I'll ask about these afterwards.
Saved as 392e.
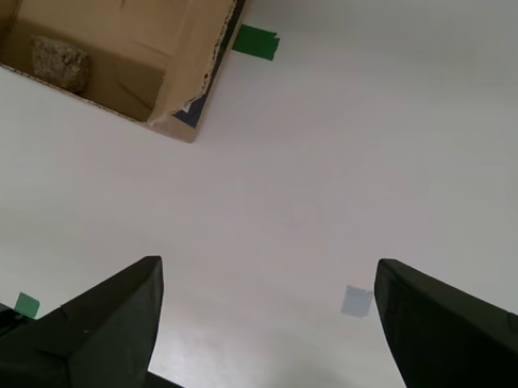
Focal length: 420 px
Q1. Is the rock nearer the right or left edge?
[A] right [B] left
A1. B

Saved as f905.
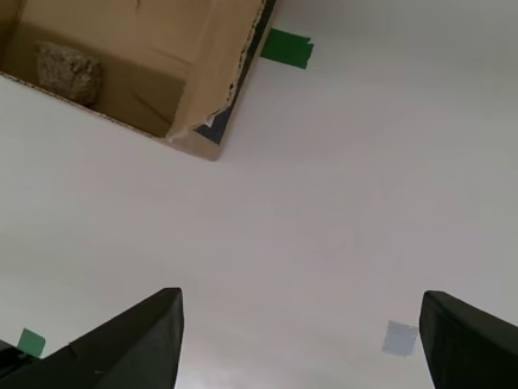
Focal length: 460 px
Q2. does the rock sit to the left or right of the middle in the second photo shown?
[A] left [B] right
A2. A

